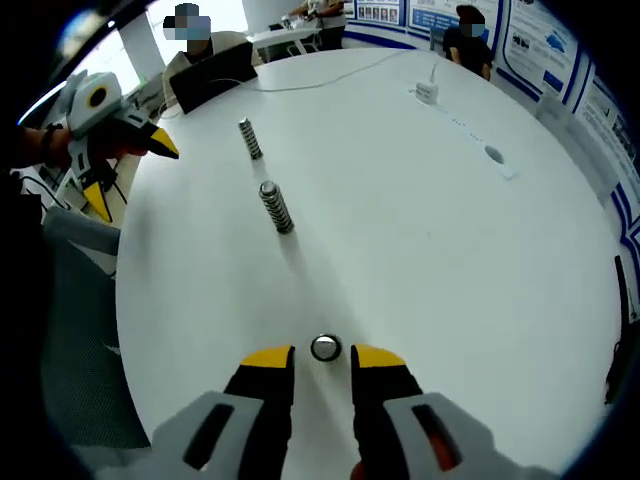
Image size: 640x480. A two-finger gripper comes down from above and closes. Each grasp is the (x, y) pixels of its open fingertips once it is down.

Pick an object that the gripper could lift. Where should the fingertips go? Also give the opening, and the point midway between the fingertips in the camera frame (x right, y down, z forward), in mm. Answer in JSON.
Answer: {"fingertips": [[311, 324], [342, 370]], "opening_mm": 42, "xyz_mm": [2, 73, 143]}

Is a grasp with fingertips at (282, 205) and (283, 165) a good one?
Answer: No

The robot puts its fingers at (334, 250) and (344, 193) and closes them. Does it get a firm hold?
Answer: No

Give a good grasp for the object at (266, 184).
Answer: [[261, 234], [295, 191]]

